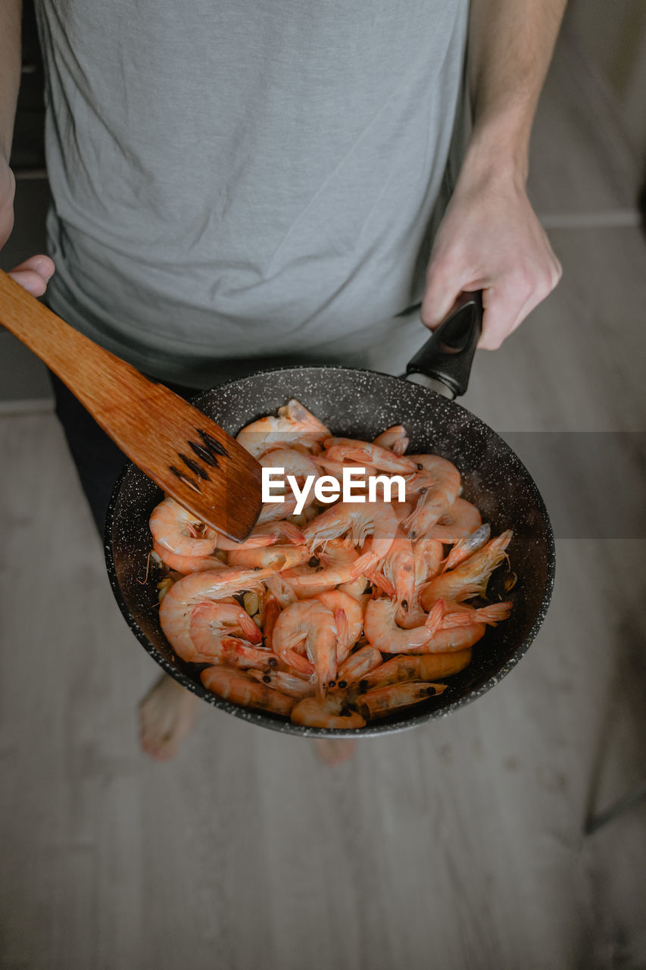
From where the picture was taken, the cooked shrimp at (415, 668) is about 0.550 m away.
